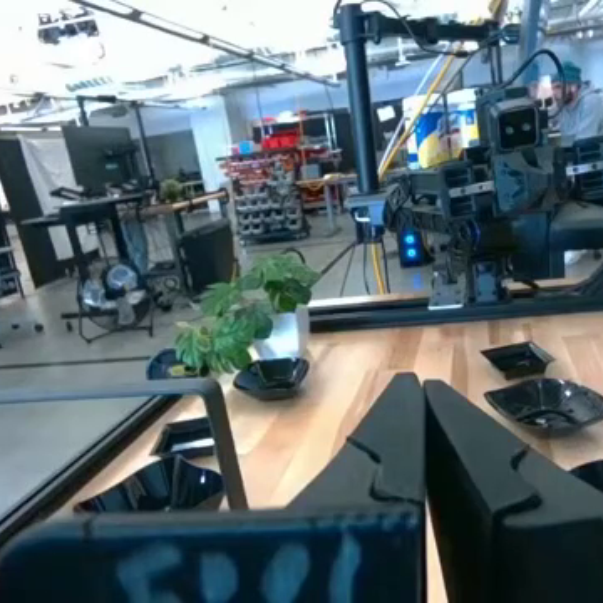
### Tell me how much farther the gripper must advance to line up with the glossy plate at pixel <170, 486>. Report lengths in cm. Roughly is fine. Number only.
22

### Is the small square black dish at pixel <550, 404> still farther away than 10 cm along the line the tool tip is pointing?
yep

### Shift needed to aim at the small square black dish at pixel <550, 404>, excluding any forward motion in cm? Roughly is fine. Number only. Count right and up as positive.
12, -16

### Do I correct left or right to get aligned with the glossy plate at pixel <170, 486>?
left

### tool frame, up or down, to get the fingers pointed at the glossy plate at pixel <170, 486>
down

